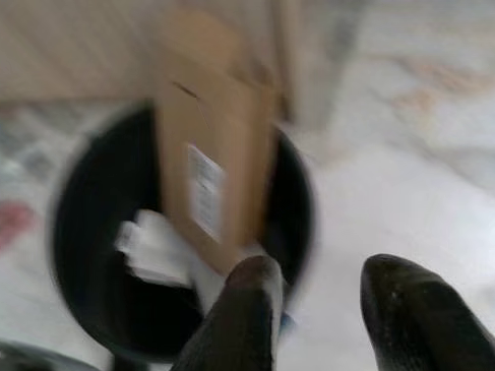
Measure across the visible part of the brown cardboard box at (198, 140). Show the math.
Physical size ≈ 11.3 cm
Endpoints: (157, 139), (270, 143)
Size in the image = √((270 − 157)² + (143 − 139)²) = 113 px
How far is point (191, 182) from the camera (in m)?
0.419
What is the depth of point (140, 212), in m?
0.581
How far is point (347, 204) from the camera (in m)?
0.676
